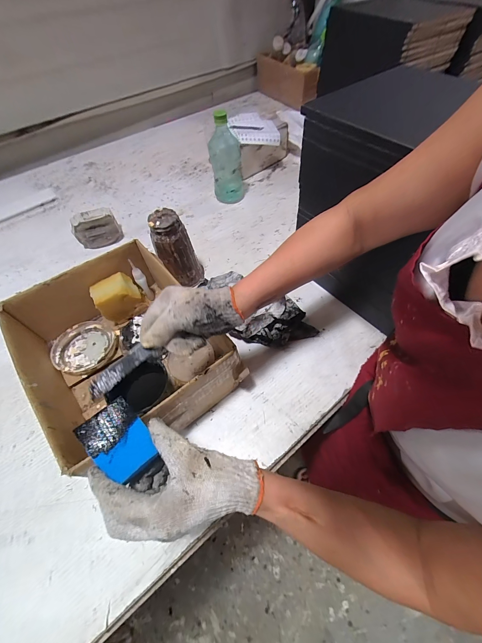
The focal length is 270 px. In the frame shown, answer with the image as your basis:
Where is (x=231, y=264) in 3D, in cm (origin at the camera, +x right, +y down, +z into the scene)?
(-1.8, -13.1, 64.8)

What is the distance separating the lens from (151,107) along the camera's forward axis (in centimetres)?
108.3

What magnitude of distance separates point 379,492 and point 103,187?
41.00 inches

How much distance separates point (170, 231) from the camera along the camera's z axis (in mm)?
512

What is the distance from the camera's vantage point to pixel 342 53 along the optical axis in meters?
0.877

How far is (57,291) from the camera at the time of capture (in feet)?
1.596

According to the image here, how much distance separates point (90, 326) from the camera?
548 mm

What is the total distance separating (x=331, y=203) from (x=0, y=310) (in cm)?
55.6

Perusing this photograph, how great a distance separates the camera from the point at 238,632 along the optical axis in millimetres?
871

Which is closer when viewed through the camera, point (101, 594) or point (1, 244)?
point (101, 594)

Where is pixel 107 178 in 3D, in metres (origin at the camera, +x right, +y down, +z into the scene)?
(-0.419, -0.451, 0.911)

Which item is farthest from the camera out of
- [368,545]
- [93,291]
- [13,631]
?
[93,291]

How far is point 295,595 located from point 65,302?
119.8 centimetres

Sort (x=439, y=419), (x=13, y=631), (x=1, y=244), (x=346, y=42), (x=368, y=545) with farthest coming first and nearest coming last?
(x=346, y=42) → (x=1, y=244) → (x=13, y=631) → (x=368, y=545) → (x=439, y=419)

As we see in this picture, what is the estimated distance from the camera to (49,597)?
1.127ft

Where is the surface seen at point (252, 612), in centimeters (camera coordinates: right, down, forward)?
(4.3, 100.3, 89.7)

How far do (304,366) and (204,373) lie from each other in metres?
0.208

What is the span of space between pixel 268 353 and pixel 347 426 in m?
0.188

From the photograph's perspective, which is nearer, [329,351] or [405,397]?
[405,397]

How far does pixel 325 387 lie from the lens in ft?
1.520

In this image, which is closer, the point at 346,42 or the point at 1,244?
the point at 1,244

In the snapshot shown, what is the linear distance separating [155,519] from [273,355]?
331mm

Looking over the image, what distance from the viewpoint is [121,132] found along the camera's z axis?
108.1 cm
